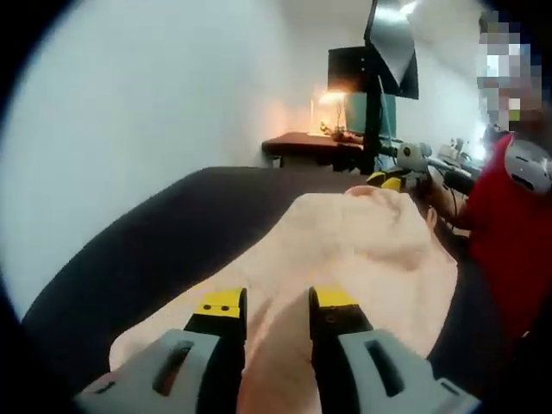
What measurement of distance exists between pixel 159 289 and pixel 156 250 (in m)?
0.074

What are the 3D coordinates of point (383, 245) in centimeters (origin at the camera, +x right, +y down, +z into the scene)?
(9.8, 3.6, 15.2)

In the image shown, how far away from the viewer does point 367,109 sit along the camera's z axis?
73.6 cm

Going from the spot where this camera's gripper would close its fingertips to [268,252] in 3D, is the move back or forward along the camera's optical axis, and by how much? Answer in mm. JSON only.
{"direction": "forward", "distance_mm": 67}

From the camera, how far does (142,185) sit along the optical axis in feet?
1.147

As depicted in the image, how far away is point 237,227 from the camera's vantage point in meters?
0.258

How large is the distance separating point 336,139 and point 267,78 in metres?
0.647

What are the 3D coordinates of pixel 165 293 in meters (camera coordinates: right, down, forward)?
(-0.117, 0.088, 0.143)

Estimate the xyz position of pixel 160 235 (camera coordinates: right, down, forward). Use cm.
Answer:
(-18.1, 4.3, 23.2)

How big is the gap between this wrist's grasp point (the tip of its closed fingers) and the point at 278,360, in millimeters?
61

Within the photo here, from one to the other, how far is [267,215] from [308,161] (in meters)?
1.016

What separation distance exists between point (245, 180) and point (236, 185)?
4.1 centimetres

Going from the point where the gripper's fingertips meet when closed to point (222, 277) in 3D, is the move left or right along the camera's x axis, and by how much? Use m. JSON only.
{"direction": "left", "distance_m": 0.056}

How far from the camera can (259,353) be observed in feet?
0.302

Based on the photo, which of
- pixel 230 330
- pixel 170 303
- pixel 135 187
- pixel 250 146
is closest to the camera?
pixel 230 330

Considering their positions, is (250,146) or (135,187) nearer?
(135,187)

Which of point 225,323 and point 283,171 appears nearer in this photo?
point 225,323

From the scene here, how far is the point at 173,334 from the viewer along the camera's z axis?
0.051m

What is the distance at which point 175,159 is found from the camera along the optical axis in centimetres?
45.8

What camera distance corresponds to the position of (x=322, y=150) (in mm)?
1083

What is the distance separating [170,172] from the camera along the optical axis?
445mm

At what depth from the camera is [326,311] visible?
78mm

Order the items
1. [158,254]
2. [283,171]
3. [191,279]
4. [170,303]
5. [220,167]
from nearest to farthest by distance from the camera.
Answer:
[170,303] < [191,279] < [158,254] < [283,171] < [220,167]

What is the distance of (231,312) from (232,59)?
2.942ft

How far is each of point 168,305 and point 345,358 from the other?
0.159m

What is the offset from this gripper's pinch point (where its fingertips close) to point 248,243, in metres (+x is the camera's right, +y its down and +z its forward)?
(-0.037, -0.005, 0.100)

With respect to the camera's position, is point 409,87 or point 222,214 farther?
point 409,87
